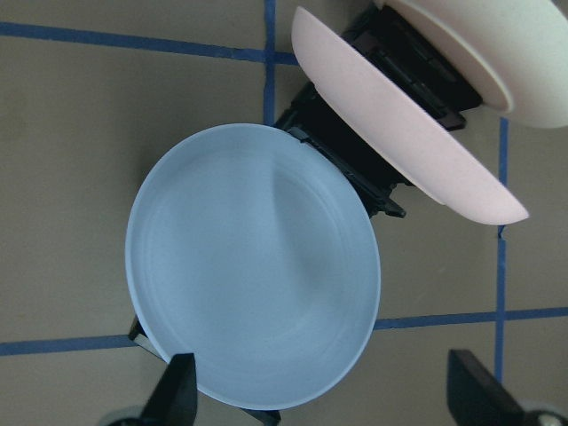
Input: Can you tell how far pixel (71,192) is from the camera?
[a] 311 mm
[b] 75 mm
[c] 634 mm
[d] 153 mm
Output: [a]
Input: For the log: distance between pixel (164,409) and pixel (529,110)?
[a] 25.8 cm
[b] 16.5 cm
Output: [a]
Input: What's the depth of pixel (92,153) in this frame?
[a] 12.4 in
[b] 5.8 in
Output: [a]
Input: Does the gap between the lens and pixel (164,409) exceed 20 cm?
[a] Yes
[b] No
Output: [b]
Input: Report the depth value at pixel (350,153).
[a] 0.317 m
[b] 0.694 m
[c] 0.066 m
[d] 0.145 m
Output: [a]
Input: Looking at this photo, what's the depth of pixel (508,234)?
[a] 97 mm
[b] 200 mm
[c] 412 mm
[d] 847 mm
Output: [c]
